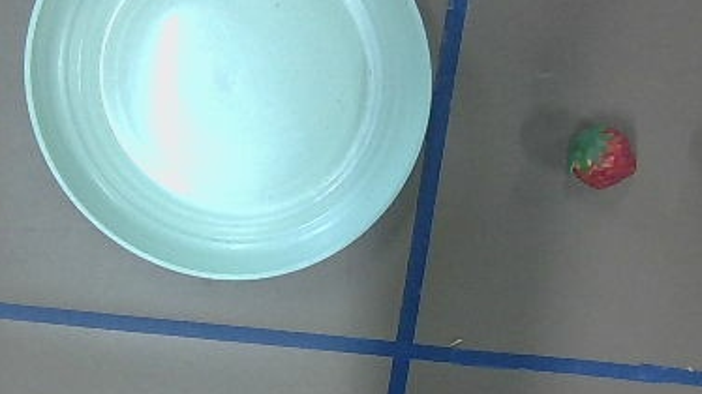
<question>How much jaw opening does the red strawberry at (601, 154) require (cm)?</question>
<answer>3.2cm</answer>
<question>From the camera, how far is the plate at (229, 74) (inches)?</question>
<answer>17.4in</answer>
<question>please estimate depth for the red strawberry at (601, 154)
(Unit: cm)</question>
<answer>43.7cm</answer>
